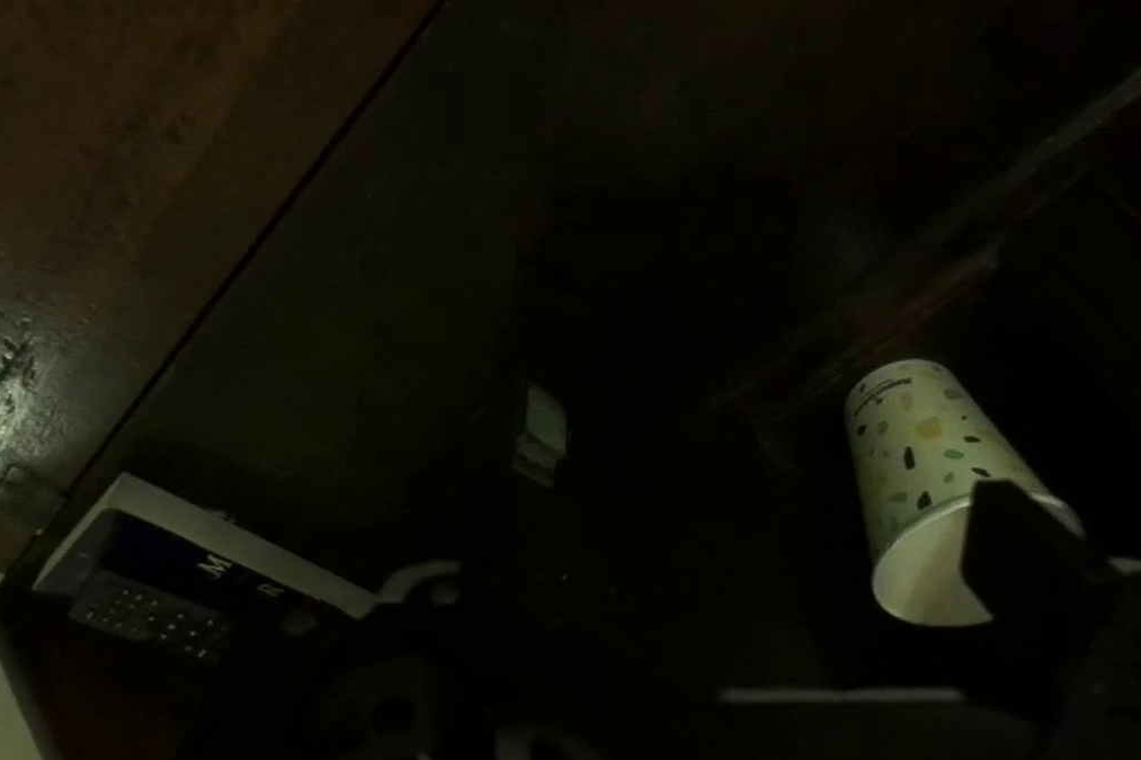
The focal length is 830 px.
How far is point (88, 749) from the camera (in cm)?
51.6
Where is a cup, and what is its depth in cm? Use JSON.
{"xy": [928, 443], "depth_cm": 37.3}
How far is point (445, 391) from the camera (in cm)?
45.1
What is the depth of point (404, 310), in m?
0.413
